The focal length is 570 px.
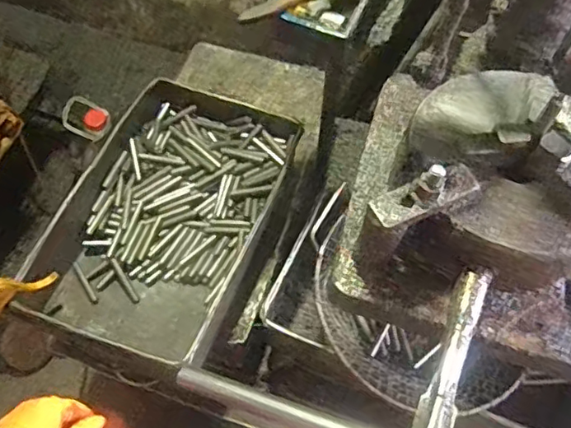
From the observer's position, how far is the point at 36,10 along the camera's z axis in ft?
6.396

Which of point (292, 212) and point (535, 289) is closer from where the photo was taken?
point (535, 289)

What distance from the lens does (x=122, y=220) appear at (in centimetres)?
91.4

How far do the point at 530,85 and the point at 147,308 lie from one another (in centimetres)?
62.1

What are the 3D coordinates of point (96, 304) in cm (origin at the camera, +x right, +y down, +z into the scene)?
(-29.4, 14.2, 87.4)

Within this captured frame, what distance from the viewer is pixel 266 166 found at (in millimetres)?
939

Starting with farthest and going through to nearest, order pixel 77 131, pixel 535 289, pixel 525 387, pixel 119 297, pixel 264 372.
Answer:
pixel 77 131 → pixel 264 372 → pixel 119 297 → pixel 525 387 → pixel 535 289

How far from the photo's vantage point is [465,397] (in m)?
0.765

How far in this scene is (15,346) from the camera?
1346 mm

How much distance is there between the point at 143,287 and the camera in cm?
89.1

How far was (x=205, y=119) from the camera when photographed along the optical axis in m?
0.994

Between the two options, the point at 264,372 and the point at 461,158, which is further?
the point at 264,372

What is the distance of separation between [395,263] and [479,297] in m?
0.079

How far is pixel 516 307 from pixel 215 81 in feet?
2.562

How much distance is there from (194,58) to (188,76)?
0.171ft

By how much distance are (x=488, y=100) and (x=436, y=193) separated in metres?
0.154

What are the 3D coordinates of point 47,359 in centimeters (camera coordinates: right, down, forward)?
(-60.0, 36.7, 141.1)

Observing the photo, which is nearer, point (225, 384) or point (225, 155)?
point (225, 384)

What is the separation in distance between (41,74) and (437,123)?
117.0 cm

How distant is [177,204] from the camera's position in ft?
3.082

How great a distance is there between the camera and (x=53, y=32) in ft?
6.515

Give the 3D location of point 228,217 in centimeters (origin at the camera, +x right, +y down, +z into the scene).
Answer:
(-9.1, 0.6, 90.8)

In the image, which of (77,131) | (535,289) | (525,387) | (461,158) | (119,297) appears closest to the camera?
(461,158)
